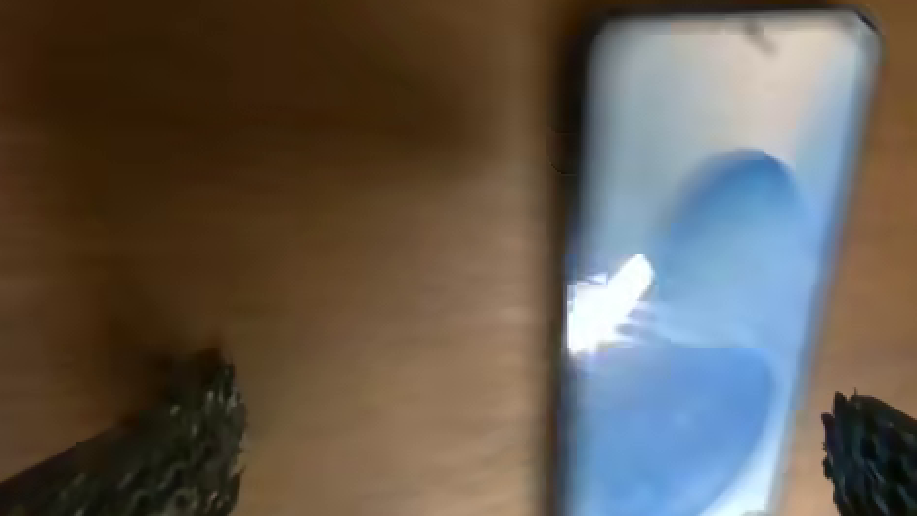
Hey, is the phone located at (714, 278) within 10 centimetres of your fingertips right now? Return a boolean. true
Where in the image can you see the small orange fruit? I don't see any small orange fruit in this image.
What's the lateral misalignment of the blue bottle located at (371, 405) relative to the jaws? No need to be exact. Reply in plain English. This photo doesn't show any blue bottle.
